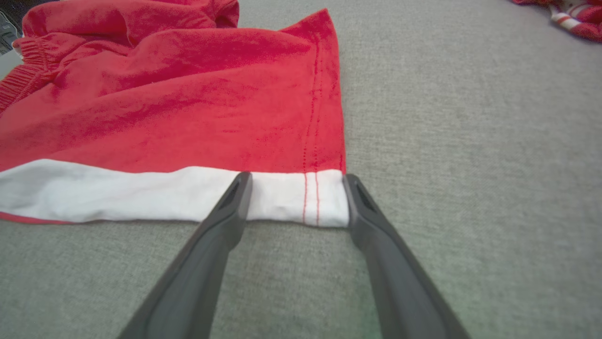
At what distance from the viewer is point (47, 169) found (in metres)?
0.123

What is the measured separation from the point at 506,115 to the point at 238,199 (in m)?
0.138

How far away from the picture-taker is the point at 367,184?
10.2 centimetres

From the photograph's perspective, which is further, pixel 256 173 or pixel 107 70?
pixel 107 70

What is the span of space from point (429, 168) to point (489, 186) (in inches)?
0.96

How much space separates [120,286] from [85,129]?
105mm

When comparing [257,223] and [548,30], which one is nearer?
[257,223]

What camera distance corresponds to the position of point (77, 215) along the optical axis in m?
0.112

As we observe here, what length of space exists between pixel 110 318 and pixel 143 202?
49 millimetres

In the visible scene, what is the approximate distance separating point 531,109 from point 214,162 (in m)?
0.169

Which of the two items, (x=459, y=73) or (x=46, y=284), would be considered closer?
(x=46, y=284)

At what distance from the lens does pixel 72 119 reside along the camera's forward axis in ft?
0.451

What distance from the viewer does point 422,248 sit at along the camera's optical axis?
0.279 feet

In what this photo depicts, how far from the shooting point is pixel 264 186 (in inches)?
4.19

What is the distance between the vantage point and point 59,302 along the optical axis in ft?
0.304

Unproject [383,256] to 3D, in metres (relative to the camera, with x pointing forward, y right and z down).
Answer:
(0.069, 0.025, 0.027)

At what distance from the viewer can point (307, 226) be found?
3.78 inches

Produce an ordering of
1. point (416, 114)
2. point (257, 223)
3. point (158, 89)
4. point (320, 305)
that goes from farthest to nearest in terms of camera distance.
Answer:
point (158, 89), point (416, 114), point (257, 223), point (320, 305)

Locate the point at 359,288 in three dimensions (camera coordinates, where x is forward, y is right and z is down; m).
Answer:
(0.081, 0.021, 0.043)

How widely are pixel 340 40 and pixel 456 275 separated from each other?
0.556 feet

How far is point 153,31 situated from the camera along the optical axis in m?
0.168

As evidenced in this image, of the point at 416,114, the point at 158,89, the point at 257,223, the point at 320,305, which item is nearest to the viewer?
the point at 320,305

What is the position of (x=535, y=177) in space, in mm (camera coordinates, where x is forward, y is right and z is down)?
(94, 101, 5)
